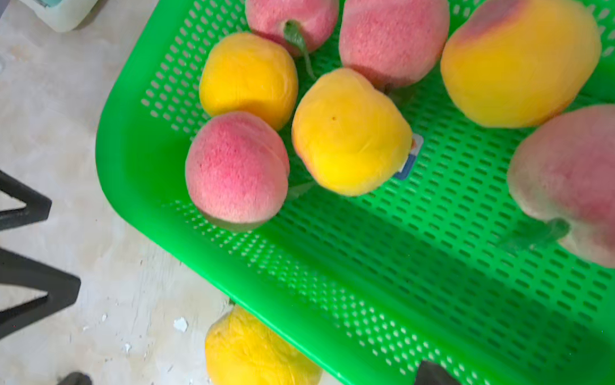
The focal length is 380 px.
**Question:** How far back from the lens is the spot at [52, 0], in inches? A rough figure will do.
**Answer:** 14

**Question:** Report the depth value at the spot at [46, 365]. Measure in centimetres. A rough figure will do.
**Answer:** 34

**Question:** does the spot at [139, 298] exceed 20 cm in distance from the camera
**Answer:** Yes.

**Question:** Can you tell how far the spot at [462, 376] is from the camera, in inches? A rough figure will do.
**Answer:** 10

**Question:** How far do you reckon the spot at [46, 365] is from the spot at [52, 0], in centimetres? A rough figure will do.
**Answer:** 35

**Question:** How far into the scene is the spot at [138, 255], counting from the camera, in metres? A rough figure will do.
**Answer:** 0.34

